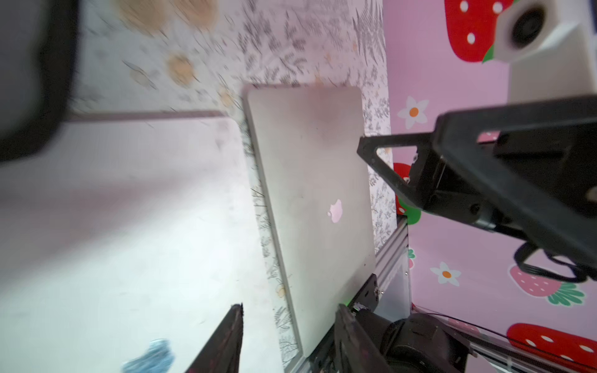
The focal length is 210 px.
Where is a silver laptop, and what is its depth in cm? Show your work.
Pixel: (307, 125)
Opposite edges: (302, 87), (325, 333)
Apparent size = sqrt((325 - 302)^2 + (333 - 87)^2) = 247 px
Real size ≈ 31.3 cm
Distance = focal length * real size / apparent size = 210 * 31.3 / 247 = 26.6 cm
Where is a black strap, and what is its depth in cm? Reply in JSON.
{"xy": [529, 247], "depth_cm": 10.1}
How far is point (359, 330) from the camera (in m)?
0.07
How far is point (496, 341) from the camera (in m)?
0.48
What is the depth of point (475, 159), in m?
0.09
